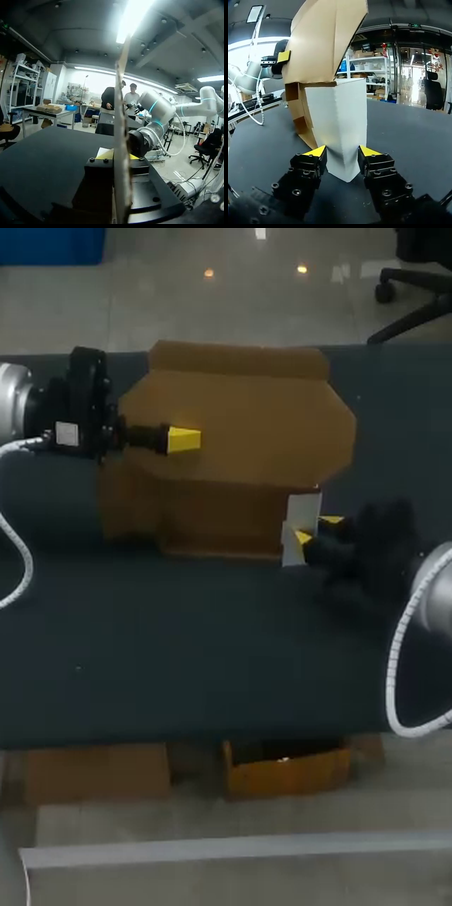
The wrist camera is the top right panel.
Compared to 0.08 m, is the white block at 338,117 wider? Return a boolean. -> False
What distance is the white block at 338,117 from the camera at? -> Approx. 7.8 cm.
